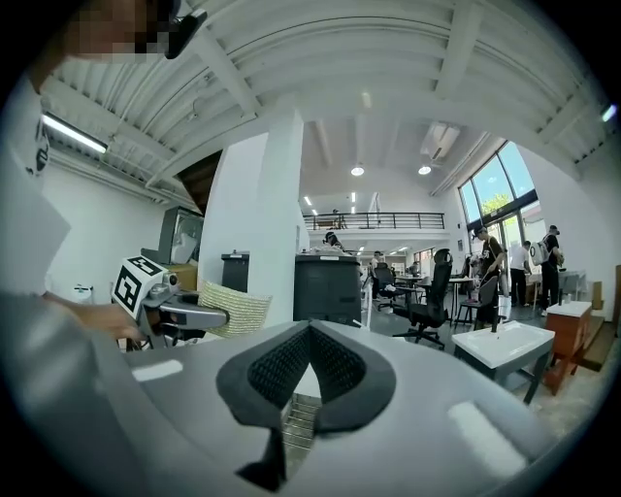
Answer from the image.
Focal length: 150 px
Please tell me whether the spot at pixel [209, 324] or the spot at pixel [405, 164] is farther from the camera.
The spot at pixel [405, 164].

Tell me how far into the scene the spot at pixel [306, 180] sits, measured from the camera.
6.25 meters.

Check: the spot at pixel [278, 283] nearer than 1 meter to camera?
Yep.

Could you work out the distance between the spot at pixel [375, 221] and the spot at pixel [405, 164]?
2.76 meters.

